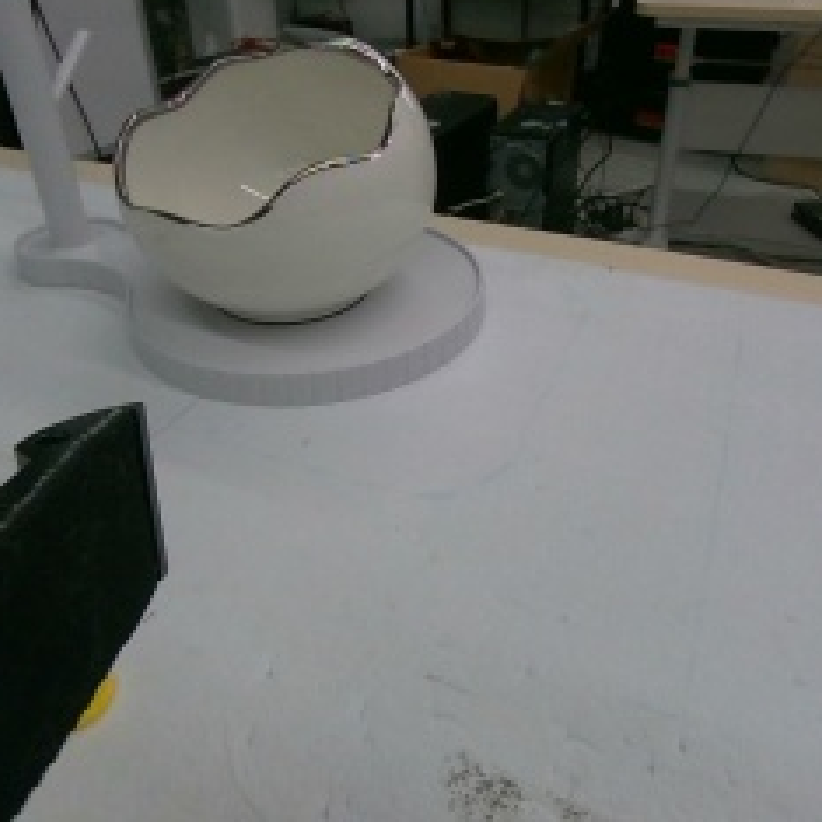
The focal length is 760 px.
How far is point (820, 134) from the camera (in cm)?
193.3
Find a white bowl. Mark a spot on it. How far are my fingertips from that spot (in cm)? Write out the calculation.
Where the fingertips would meet: pixel (497, 445), depth ≈ 11.2 cm
White bowl: pixel (260, 138), depth ≈ 36.3 cm
Ahead = object depth − fingertip depth = 36.3 − 11.2 = 25.1 cm
Right of the fingertips ≈ -9.3 cm
Down from the fingertips ≈ -13.2 cm
Total distance = √(ahead² + right² + down²) = √(25.1² + (-9.3)² + (-13.2)²) = 29.8 cm
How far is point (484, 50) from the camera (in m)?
2.384
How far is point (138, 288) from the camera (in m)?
0.361
